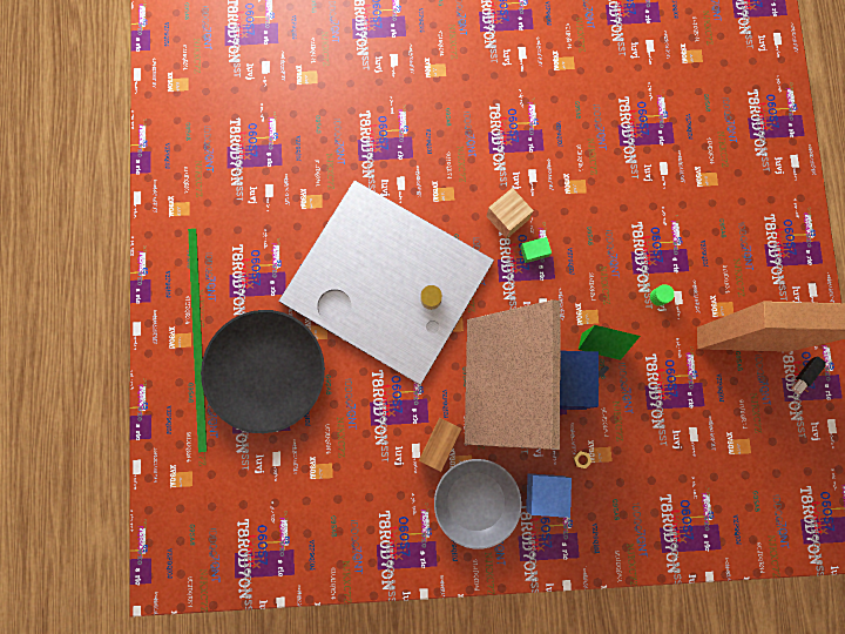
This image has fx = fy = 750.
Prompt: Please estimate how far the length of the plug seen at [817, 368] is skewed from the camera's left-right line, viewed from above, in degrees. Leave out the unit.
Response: 49

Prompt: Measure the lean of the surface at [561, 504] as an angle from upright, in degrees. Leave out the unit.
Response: 90

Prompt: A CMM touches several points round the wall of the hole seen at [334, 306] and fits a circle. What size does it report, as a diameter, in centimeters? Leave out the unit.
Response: 4.4

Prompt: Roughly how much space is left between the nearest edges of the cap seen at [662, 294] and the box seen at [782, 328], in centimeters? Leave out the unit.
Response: 5.0

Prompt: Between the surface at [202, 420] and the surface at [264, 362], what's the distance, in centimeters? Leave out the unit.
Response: 10.6

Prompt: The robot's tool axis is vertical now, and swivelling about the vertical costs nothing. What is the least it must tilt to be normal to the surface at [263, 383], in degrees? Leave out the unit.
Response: 0

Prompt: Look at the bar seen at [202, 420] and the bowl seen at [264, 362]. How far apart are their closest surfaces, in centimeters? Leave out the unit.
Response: 2.0

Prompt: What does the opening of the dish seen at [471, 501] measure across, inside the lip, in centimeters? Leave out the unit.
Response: 10.2

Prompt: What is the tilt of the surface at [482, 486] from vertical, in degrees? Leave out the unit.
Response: 90

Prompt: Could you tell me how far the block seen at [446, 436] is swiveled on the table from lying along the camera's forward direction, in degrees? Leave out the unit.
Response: 27

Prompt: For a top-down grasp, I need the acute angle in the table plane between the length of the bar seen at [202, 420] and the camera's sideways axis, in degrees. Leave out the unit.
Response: 85

